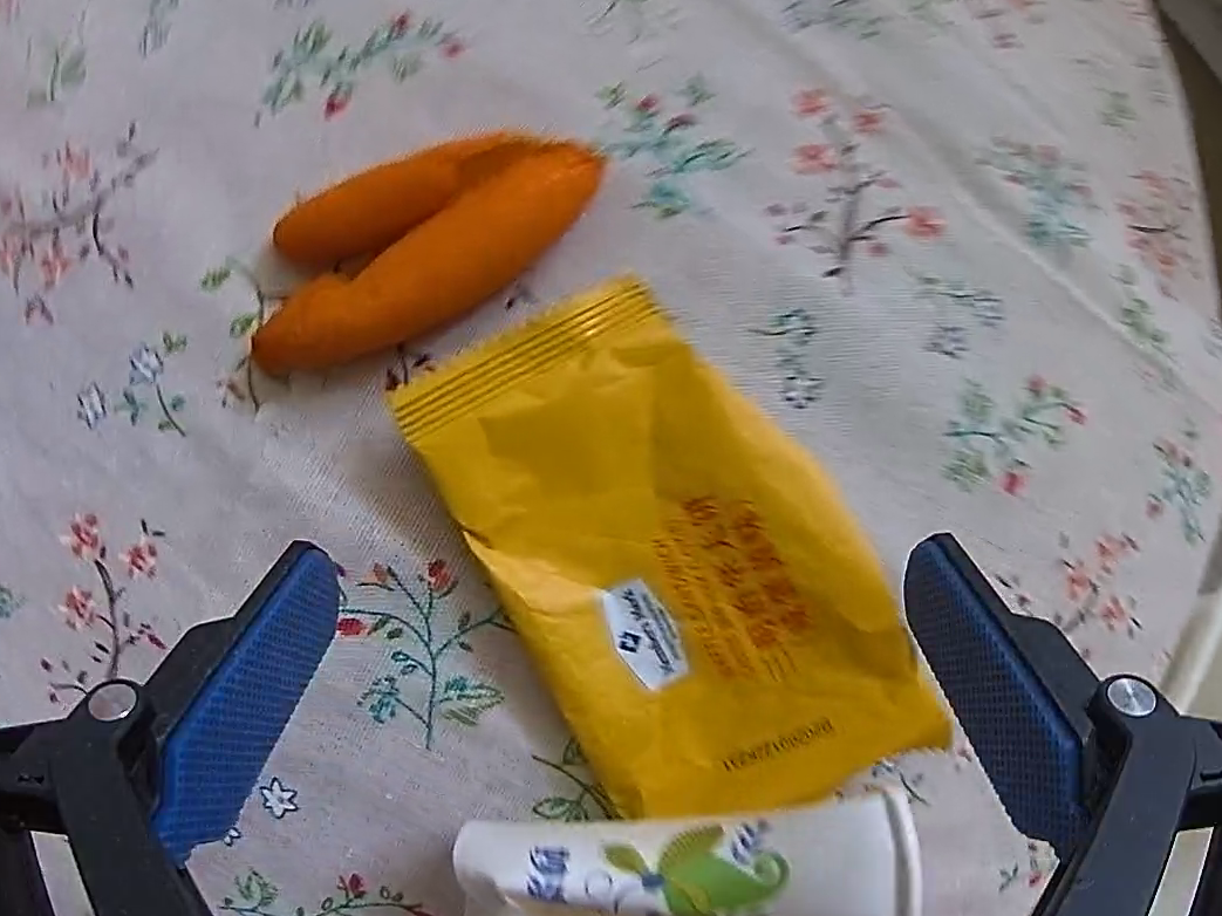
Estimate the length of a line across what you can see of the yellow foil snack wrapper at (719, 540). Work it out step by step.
Real span ≈ 7.0 cm
Edges: (529, 648), (829, 479)
Span in the image = √((829 - 529)² + (648 - 479)²) = 344 px
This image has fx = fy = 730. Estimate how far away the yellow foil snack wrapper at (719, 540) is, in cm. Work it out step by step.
Depth = focal length · real span / span in the image = 730 · 7.0 / 344 = 14.9 cm
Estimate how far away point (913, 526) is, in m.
0.164
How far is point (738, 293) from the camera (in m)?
0.169
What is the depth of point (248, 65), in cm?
16.3
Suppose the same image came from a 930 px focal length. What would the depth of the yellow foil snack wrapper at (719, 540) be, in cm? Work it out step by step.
Depth = focal length · real span / span in the image = 930 · 7.0 / 344 = 18.9 cm
